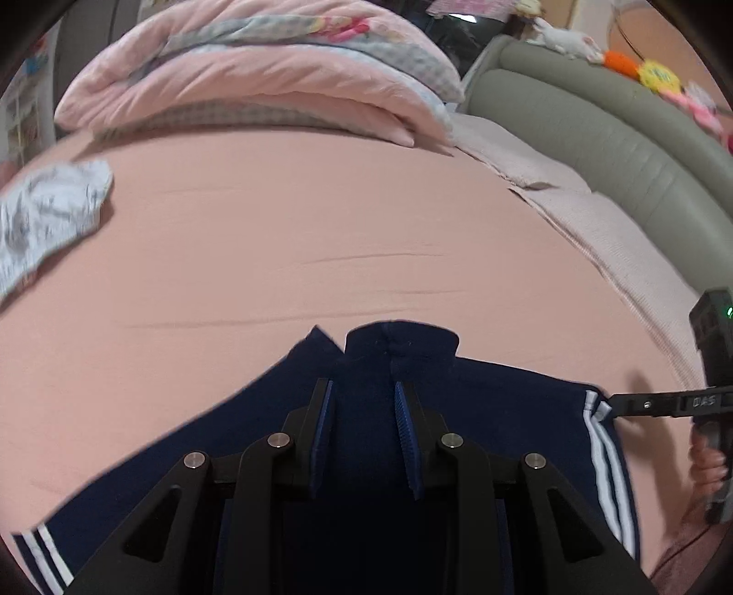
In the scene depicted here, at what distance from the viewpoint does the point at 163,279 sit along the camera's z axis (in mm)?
189

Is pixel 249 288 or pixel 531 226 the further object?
pixel 531 226

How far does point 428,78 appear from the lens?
1.459 ft

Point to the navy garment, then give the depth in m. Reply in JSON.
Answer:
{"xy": [504, 412], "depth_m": 0.135}

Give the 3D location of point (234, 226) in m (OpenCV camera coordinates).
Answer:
(-0.124, -0.082, 0.241)

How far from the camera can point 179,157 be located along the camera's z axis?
34.0 cm

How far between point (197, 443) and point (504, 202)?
0.47 metres

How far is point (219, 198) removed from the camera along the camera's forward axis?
0.27 m

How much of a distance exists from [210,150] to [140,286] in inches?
12.21

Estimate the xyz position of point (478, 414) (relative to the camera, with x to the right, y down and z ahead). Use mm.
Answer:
(59, 53, 133)

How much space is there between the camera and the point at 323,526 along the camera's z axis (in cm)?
9.4

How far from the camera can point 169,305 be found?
17.6 centimetres

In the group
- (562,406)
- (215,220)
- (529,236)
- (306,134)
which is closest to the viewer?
(562,406)

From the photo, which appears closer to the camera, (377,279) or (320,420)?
(320,420)

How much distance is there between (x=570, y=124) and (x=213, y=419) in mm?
1197

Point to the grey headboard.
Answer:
(596,137)

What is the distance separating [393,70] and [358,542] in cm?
65.2

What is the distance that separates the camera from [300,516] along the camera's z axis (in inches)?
3.79

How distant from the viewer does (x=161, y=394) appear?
13.6cm
